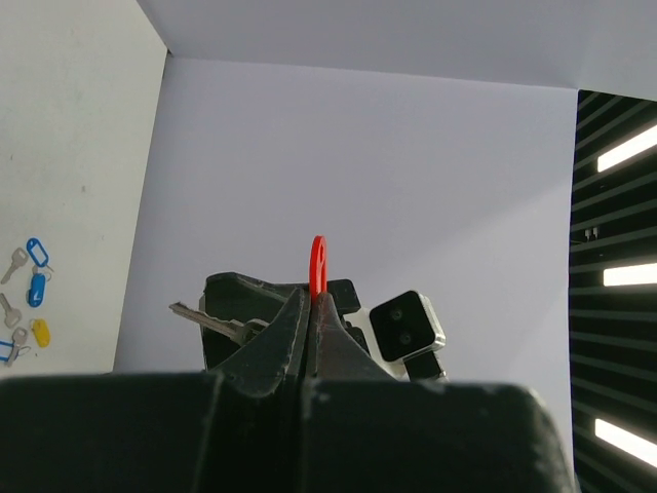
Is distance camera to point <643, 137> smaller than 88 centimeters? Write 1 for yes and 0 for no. 0
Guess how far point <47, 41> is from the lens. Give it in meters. Somewhere near 0.546 meters.
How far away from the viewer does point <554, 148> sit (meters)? 0.894 meters or so.
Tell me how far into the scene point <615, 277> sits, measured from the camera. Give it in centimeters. I'd estimate 218.2 centimeters.
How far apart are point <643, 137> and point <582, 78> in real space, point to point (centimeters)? approx 174.6 centimeters
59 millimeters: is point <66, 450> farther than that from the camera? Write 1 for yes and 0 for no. 0
